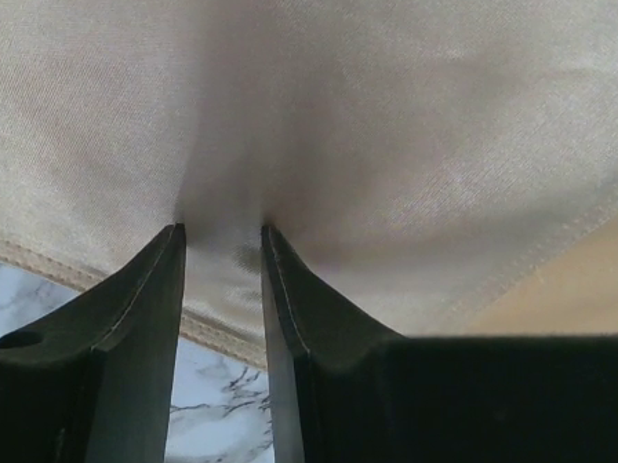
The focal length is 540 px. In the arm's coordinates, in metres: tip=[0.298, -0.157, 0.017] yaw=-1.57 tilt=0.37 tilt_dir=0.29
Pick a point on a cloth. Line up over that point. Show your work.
Cloth: pixel (396, 47)
Spot straight below the gripper: (223, 232)
Gap right in the image ~ 0.040 m
Gap up in the image ~ 0.055 m
Image right, in the arm's axes = (cos(yaw), sin(yaw)) = (cos(-1.57), sin(-1.57)) = (0.001, -1.000)
Image up, in the arm's axes = (-sin(yaw), cos(yaw)) = (1.000, 0.001)
Move = gap right * image right + gap up * image up = 0.040 * (0.001, -1.000) + 0.055 * (1.000, 0.001) = (0.055, -0.040) m
Target = tip + move = (0.298, -0.157) + (0.055, -0.040) = (0.353, -0.197) m
Distance to move = sqrt(0.055**2 + (-0.040)**2) = 0.068 m
Lined up before the move (within 0.02 m)? 0.068 >= 0.02, so no
